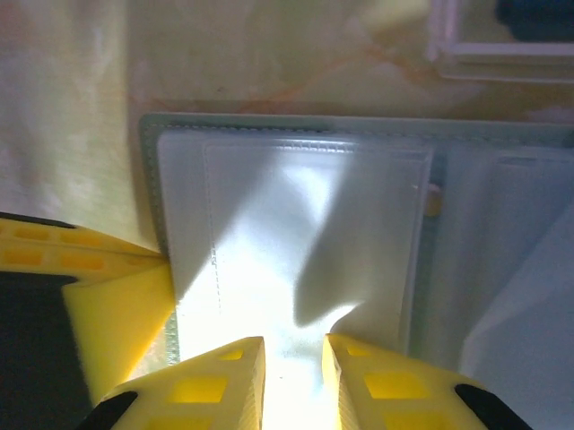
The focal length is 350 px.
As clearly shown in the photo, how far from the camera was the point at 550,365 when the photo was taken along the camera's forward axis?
0.071m

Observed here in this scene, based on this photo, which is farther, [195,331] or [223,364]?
[195,331]

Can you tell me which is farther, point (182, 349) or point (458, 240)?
point (182, 349)

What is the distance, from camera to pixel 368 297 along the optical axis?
0.085 meters

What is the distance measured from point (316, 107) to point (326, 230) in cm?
2.9

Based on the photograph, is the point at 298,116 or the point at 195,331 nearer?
the point at 298,116

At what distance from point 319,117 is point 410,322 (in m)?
0.053

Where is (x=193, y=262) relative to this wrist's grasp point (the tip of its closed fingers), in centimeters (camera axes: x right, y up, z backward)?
(-3.0, 2.2, -1.1)

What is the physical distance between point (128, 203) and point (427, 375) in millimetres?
104

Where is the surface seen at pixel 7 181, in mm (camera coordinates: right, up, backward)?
(-125, 15, -154)

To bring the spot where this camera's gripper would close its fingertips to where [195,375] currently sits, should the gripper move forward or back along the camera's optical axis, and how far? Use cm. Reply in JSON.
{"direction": "back", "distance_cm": 2.2}

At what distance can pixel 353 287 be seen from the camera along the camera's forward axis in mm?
86

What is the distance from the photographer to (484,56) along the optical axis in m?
0.063

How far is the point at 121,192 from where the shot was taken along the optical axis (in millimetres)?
120

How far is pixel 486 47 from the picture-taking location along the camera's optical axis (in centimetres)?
6.3

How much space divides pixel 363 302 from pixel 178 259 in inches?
2.22

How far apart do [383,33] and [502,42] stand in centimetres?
2.2

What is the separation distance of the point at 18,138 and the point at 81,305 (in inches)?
4.11

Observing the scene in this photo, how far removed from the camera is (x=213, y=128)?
0.092 m

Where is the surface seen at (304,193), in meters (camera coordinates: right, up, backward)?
(0.004, 0.005, -0.083)

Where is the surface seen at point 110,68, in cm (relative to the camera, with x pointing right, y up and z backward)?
(-5.5, 4.5, -10.7)

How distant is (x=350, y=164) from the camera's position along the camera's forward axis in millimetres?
77

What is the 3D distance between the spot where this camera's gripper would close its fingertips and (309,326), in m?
0.008

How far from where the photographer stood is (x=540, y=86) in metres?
0.061

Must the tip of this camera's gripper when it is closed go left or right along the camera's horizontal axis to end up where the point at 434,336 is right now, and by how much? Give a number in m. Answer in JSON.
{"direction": "right", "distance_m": 0.032}
